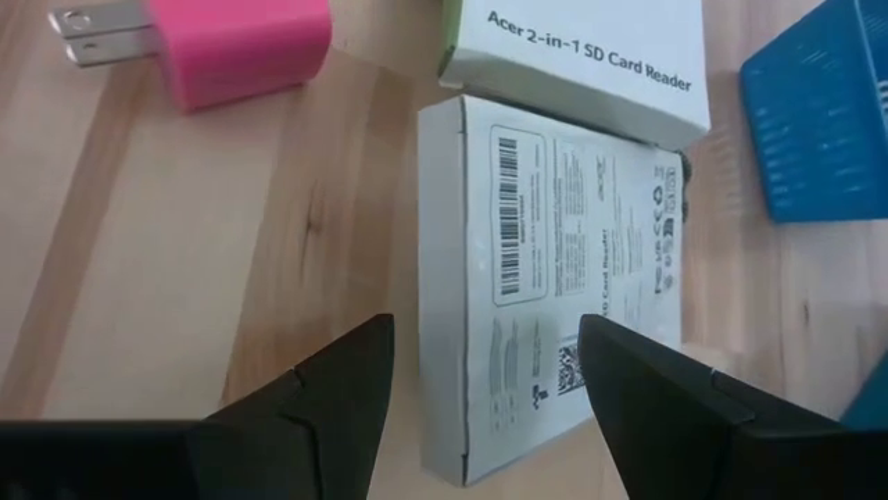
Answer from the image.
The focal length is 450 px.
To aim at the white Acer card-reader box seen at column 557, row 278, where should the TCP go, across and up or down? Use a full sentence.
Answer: The in-plane displacement between the gripper axis and the white Acer card-reader box seen at column 557, row 278 amounts to 1.8 cm to the right and 0.9 cm up.
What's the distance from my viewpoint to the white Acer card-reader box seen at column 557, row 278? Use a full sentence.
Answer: The z-distance from the camera to the white Acer card-reader box seen at column 557, row 278 is 11.5 cm.
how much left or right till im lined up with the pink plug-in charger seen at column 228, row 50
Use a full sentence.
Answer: The horizontal offset in the image from the tool tip to the pink plug-in charger seen at column 228, row 50 is 6.0 cm to the left.
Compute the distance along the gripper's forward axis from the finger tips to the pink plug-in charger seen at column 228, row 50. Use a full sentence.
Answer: The along-axis distance from the fingertips to the pink plug-in charger seen at column 228, row 50 works out to 1.6 cm.
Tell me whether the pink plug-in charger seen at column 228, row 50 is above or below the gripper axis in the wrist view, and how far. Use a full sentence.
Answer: For the arm to point straight at the pink plug-in charger seen at column 228, row 50, its up/down shift in the gripper's own frame is 6.3 cm up.
